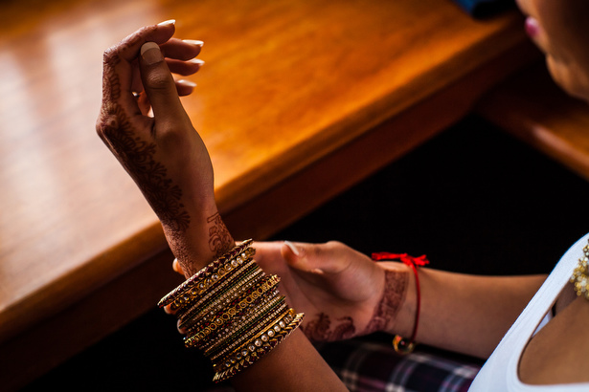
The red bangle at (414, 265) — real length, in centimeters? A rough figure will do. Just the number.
6
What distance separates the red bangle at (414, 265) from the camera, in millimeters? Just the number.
484
